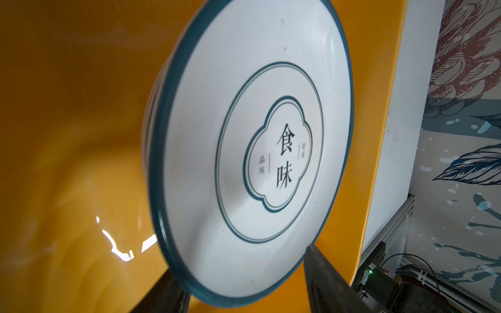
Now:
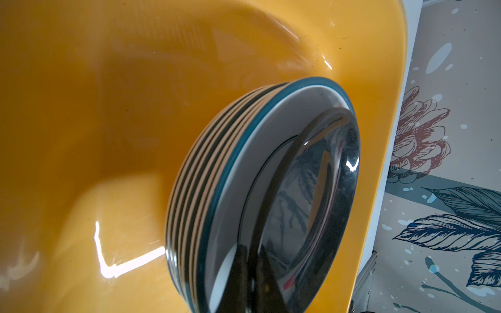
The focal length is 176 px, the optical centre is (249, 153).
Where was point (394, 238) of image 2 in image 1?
[434, 178]
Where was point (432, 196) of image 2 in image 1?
[485, 124]
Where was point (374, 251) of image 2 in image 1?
[411, 195]
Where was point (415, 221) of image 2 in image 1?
[461, 157]
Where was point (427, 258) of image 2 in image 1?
[475, 195]
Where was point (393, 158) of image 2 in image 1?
[432, 88]
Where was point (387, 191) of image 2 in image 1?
[425, 128]
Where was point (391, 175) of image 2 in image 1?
[431, 109]
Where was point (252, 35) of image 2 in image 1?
out of view
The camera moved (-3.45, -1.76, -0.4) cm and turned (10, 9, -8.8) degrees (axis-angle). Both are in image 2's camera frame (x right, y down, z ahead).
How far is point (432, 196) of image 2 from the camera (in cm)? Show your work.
Same point in image 1: (485, 124)
Lens distortion: small
With the camera's turn undone = (485, 124) rotated by (-10, -9, 8.8) degrees = (421, 186)
Disparity in x = 421 − 432 = -11 px
Pixels from centre = 421 − 249 = 172 px
Depth = (focal length × move right − pixels from centre × move ahead) / disparity = (176 × (-3.45) − 172 × (-0.4)) / (-11) = (-607.2 − (-68.8)) / (-11) = -538.4 / (-11) = 48.9 cm
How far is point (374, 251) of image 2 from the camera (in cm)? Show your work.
Same point in image 1: (411, 195)
Lens distortion: small, but non-square pixels can throw off triangulation
Estimated depth ≈ 62.9 cm
